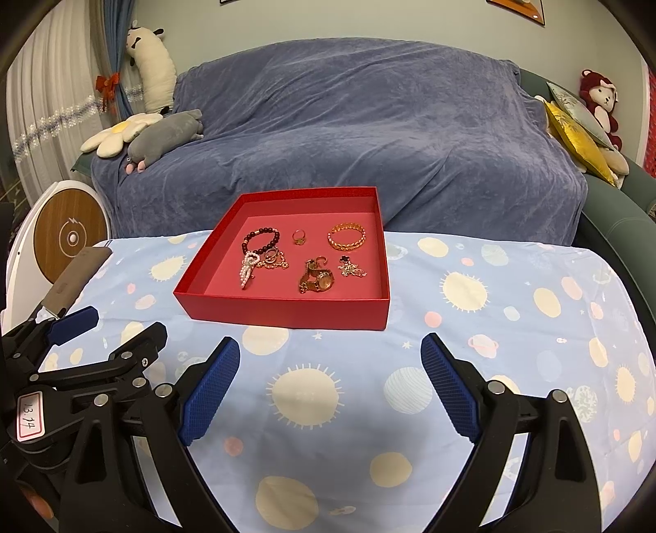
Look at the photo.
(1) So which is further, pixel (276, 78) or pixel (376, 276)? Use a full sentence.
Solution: Between pixel (276, 78) and pixel (376, 276), the greater distance from the camera belongs to pixel (276, 78).
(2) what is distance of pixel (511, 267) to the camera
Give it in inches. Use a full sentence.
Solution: From the lens, pixel (511, 267) is about 12 inches away.
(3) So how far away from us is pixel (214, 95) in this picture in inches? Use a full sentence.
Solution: Pixel (214, 95) sits 43 inches from the camera.
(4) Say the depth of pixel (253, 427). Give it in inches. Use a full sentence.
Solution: The camera is separated from pixel (253, 427) by 7 inches.
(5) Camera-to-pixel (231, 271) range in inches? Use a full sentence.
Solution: The distance from the camera to pixel (231, 271) is 14 inches.
